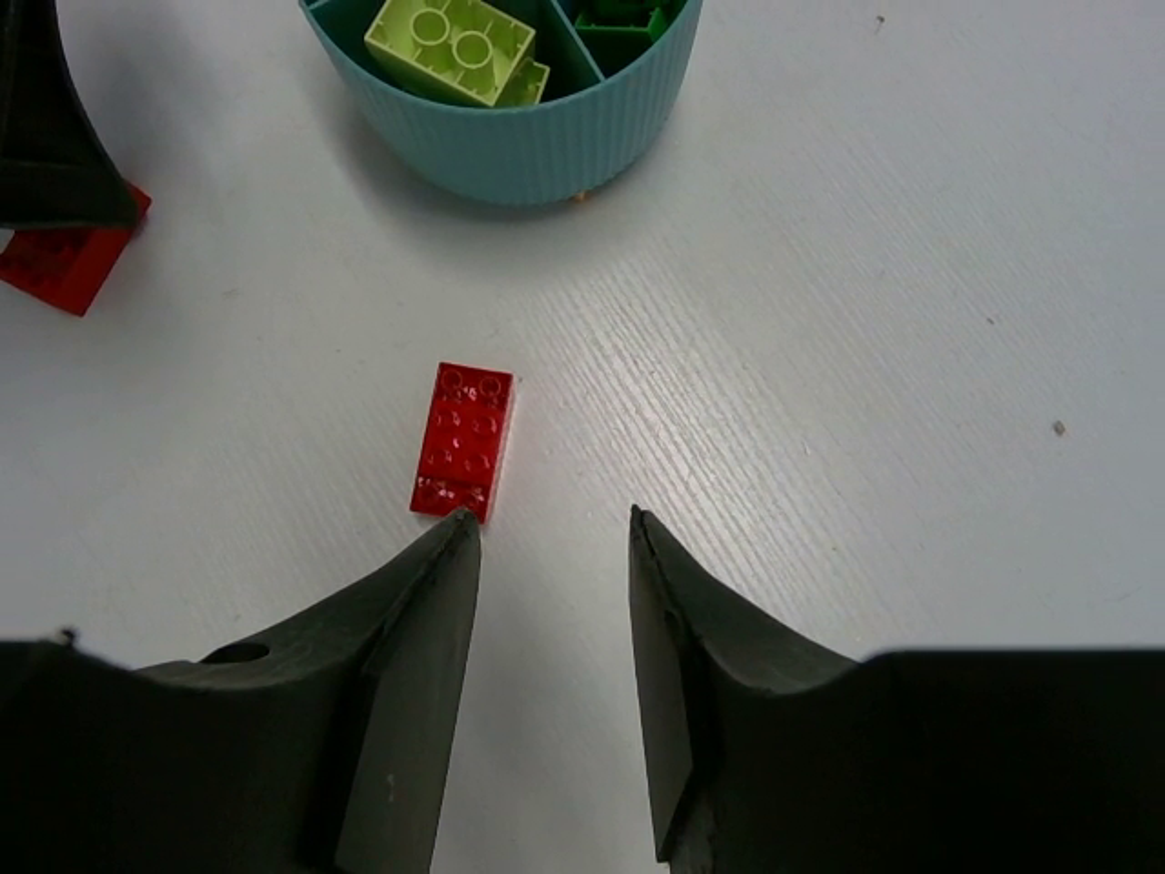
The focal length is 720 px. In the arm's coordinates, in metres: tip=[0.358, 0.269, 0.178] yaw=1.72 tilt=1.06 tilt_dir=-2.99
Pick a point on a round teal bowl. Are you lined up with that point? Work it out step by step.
Round teal bowl: pixel (523, 155)
Where the gripper would land, going straight down: (566, 549)
Gap right in the image ~ -0.017 m
Gap up in the image ~ 0.139 m
Image right, in the arm's axes = (cos(yaw), sin(yaw)) = (cos(1.72), sin(1.72)) = (-0.149, 0.989)
Image up, in the arm's axes = (-sin(yaw), cos(yaw)) = (-0.989, -0.149)
Move = gap right * image right + gap up * image up = -0.017 * (-0.149, 0.989) + 0.139 * (-0.989, -0.149) = (-0.135, -0.038) m
Target = tip + move = (0.358, 0.269) + (-0.135, -0.038) = (0.223, 0.231) m
Length of the move = sqrt((-0.135)**2 + (-0.038)**2) = 0.140 m
Lined up (within 0.02 m)? 0.140 >= 0.02, so no
